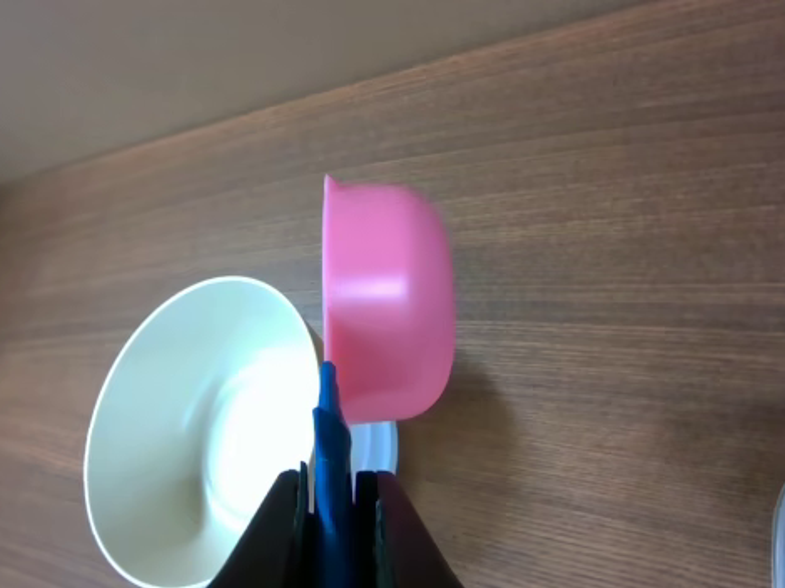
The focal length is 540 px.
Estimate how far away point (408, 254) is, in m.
0.131
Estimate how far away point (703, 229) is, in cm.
28.9
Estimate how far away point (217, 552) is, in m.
0.307
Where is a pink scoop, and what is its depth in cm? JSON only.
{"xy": [388, 268], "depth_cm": 12.9}
